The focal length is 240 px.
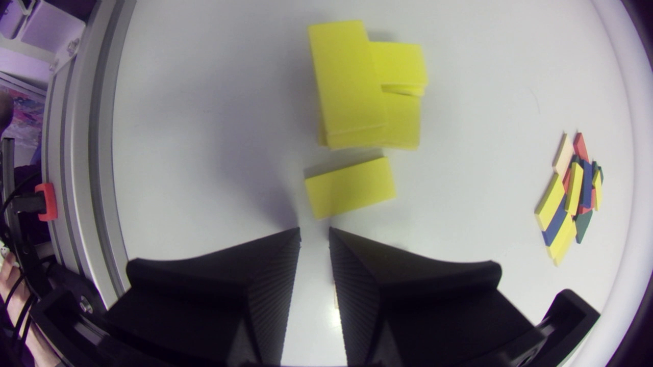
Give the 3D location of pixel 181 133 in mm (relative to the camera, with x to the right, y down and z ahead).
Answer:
(-78, -22, 117)

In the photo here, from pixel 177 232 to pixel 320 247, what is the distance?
8.5 centimetres

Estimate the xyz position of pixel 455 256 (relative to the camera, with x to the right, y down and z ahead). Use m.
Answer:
(0.083, 0.051, 0.116)

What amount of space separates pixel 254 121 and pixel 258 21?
2.48 inches

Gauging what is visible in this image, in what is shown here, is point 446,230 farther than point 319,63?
Yes

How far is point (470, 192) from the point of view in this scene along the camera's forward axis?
0.115 meters

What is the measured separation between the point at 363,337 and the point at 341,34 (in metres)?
0.105

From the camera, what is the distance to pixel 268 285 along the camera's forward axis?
0.070 m

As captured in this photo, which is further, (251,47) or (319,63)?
(251,47)

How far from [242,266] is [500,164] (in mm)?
149

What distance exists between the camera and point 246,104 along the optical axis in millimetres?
115

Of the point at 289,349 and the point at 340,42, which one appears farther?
the point at 289,349

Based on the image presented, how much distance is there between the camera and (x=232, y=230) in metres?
0.118

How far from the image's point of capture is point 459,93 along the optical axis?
4.42 inches

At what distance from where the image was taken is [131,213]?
0.120 m

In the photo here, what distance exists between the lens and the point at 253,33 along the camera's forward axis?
114mm

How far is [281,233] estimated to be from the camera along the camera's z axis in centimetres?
11.4

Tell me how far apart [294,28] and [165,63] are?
8.7 cm

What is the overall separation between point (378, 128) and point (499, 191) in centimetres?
10.6

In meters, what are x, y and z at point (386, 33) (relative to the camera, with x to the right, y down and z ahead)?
(0.040, -0.079, 0.112)

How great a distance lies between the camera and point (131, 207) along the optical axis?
0.120 meters
